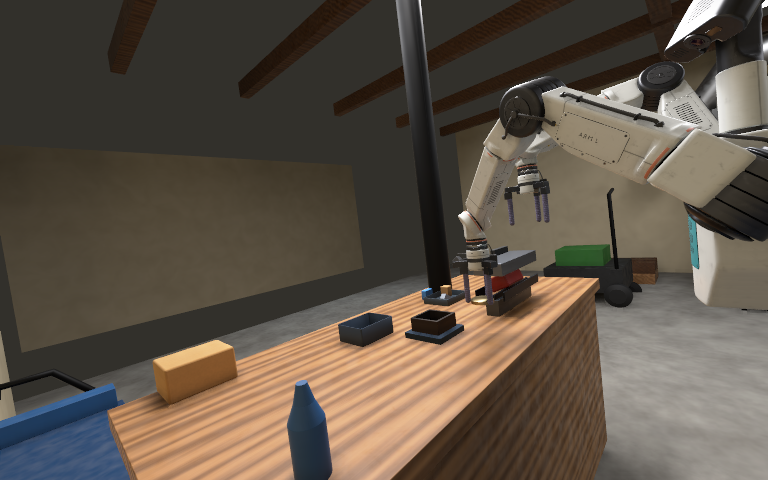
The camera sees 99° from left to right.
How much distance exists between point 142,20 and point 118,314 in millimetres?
5170

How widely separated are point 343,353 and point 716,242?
2.933ft

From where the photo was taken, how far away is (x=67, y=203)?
5.153m

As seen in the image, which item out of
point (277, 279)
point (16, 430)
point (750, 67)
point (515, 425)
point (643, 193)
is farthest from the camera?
point (277, 279)

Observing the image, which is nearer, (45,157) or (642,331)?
(642,331)

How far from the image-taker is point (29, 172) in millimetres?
4875

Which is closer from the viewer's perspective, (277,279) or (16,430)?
(16,430)

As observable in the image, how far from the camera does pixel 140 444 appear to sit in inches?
25.98

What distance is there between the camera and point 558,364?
1.135 meters

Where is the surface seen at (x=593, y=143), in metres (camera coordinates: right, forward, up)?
(0.371, 0.580, 0.171)

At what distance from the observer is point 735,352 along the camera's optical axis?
2372 mm

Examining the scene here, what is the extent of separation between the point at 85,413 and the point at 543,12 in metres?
3.763

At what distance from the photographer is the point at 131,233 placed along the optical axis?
18.752ft

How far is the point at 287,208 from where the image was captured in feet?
25.985

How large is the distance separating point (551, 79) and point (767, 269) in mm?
481

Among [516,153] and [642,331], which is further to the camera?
[642,331]

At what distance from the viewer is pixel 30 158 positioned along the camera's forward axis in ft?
16.043

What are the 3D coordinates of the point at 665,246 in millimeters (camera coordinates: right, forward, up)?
(4172, 4854, -96)

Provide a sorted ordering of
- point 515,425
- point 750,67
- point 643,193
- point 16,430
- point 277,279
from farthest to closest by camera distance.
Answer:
point 277,279, point 643,193, point 16,430, point 515,425, point 750,67

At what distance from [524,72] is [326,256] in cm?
621.0

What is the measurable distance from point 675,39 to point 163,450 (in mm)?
1291

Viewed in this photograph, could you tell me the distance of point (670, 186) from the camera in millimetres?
485

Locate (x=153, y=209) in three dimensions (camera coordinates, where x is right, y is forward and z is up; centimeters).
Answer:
(-419.7, 596.5, 55.5)
